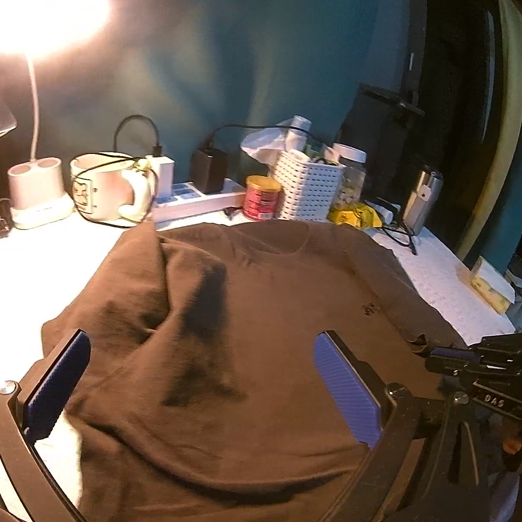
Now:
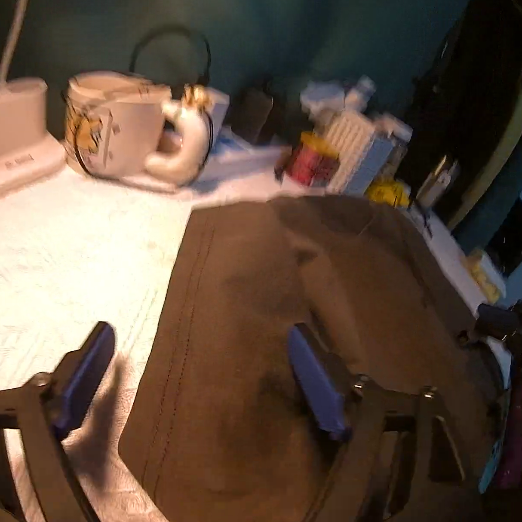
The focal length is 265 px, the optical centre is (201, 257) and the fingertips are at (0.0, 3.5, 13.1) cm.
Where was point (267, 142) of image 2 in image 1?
[219, 187]
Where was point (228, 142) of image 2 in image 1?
[186, 193]
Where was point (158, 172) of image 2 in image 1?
[127, 217]
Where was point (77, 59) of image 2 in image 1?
[78, 142]
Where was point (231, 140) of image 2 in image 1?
[189, 190]
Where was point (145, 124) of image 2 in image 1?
[113, 185]
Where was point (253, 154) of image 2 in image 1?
[206, 198]
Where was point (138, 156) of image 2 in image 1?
[114, 207]
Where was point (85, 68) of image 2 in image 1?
[84, 148]
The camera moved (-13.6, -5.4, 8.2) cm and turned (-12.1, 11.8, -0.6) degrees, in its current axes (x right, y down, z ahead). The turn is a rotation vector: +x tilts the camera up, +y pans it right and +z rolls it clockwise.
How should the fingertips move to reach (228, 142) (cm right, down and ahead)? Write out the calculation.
Match in image 1: (186, 193)
Lens distortion: small
With the camera's turn undone = (186, 193) rotated by (12.1, -11.8, 0.6) degrees = (127, 125)
Shift in x = 127 − 228 = -101 px
Pixels from centre = 127 − 201 = -74 px
Depth = (focal length × move right − pixels from centre × move ahead) / shift = (265 × (-13.6) − (-74) × 8.2) / (-101) = (-3604 − (-606.8)) / (-101) = -2997.2 / (-101) = 29.7 cm
Right of the camera ≈ 3.3 cm
Down from the camera ≈ -13.7 cm
From the fingertips = (right, down, depth) − fingertips = (3.3, -13.7, 29.7) − (0.0, 3.5, 13.1) = (3.3, -17.2, 16.6) cm
Would closing now pinch that exact spot? no
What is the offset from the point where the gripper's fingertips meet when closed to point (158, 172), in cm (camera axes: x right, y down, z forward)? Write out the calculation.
Match in image 1: (127, 217)
Lens distortion: small
With the camera's turn undone = (127, 217) rotated by (12.1, -11.8, 0.6) degrees = (57, 149)
Shift in x = 57 − 158 = -101 px
Pixels from centre = 57 − 201 = -144 px
Depth = (focal length × move right − pixels from centre × move ahead) / shift = (265 × (-13.6) − (-144) × 8.2) / (-101) = (-3604 − (-1180.8)) / (-101) = -2423.2 / (-101) = 24.0 cm
Right of the camera ≈ -4.1 cm
Down from the camera ≈ -8.1 cm
From the fingertips = (right, down, depth) − fingertips = (-4.1, -8.1, 24.0) − (0.0, 3.5, 13.1) = (-4.1, -11.6, 10.9) cm
Would closing now pinch that exact spot? no
